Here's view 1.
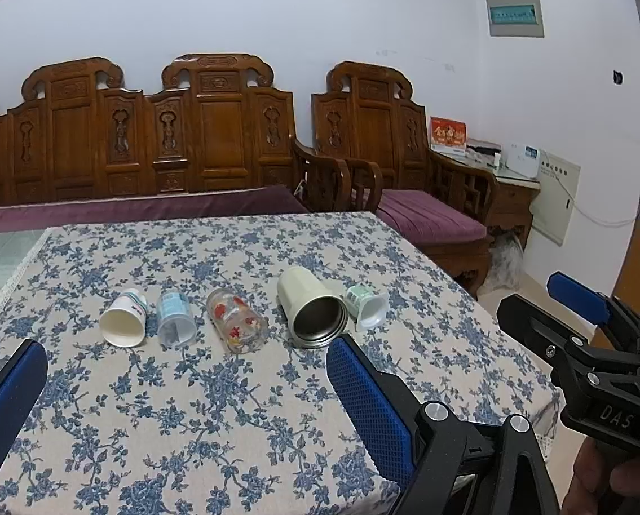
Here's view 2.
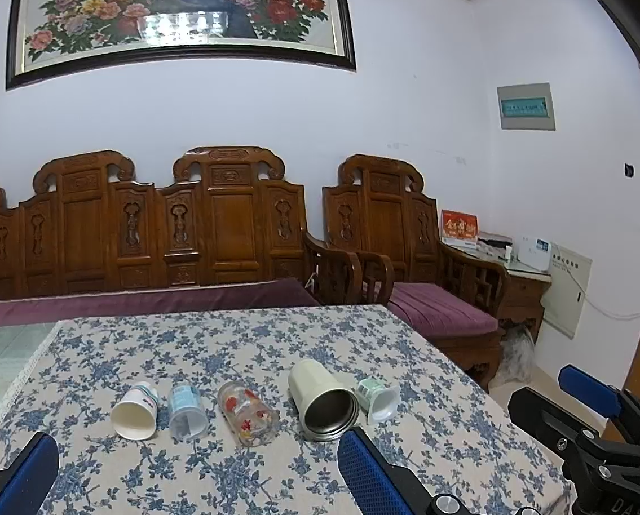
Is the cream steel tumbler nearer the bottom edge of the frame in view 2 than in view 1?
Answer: yes
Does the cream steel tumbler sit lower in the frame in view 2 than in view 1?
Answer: yes
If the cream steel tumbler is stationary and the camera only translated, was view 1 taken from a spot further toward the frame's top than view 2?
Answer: no
